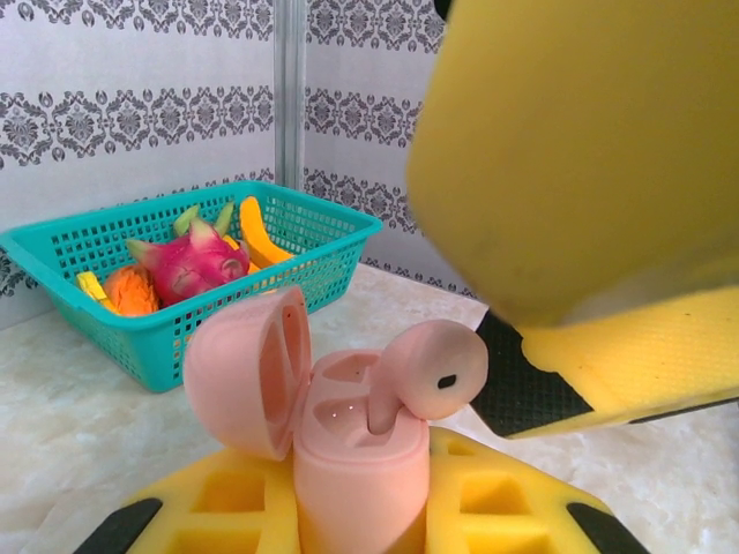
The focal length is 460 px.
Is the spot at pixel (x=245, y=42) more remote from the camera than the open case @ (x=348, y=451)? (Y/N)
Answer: Y
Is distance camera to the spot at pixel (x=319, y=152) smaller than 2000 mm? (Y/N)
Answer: Y
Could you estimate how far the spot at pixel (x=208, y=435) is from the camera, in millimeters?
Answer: roughly 382 mm
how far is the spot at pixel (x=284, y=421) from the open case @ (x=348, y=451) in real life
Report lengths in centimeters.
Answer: roughly 1.2 cm
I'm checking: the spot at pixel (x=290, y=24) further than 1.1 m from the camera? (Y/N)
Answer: N
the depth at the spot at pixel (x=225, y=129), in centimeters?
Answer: roughly 67.9 cm
